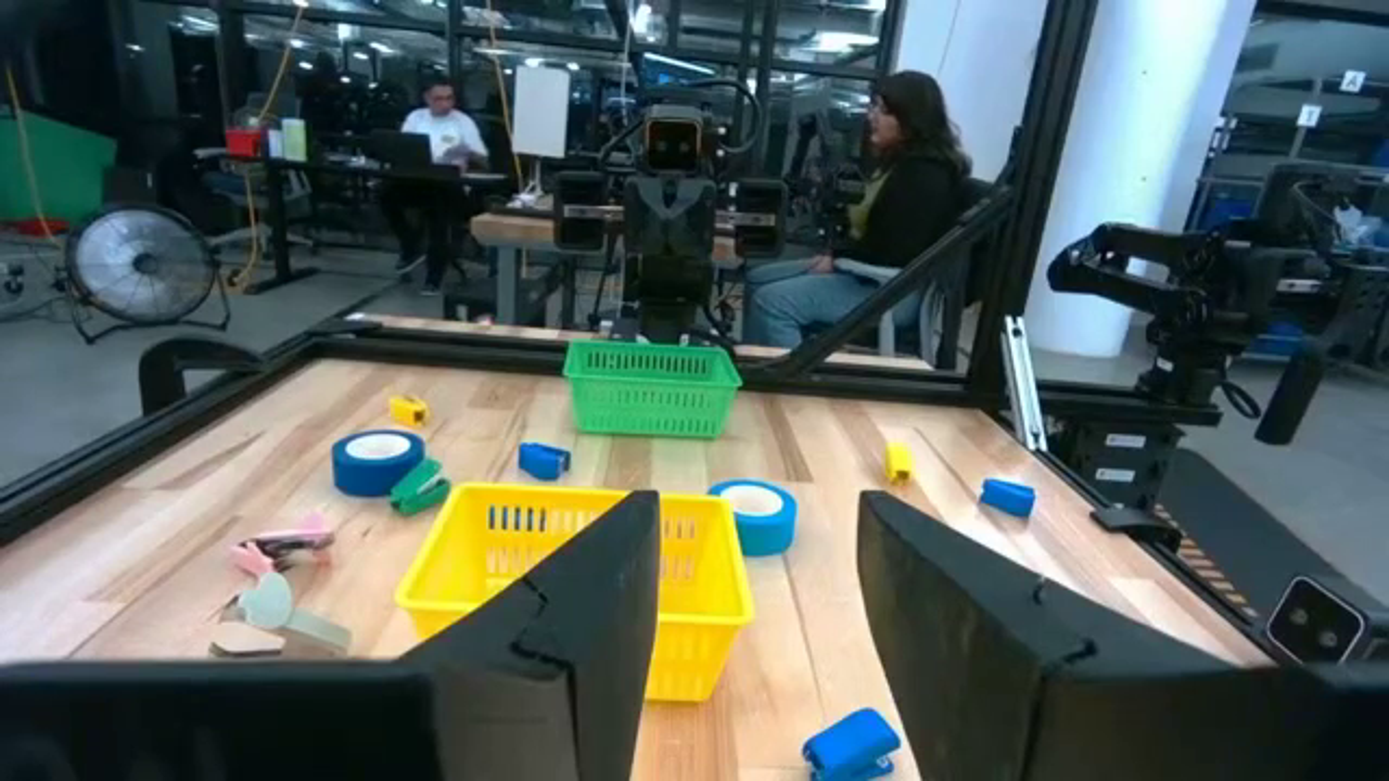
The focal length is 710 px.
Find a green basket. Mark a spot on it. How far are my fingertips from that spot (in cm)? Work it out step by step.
Where the fingertips would meet: pixel (764, 520), depth: about 11.0 cm
Green basket: pixel (654, 389), depth: about 60.2 cm
Ahead = object depth - fingertip depth = 60.2 - 11.0 = 49.2 cm
Right of the fingertips: about -4.9 cm
Down from the fingertips: about -2.6 cm
Distance = sqrt(ahead^2 + right^2 + down^2) = sqrt(49.2^2 + (-4.9)^2 + (-2.6)^2) = 49.5 cm
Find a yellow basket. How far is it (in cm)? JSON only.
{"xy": [480, 554], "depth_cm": 38.8}
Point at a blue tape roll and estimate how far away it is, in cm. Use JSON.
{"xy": [765, 506], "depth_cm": 47.4}
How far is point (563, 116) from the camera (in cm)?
209.4
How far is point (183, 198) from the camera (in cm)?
405.9
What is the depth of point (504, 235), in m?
1.796
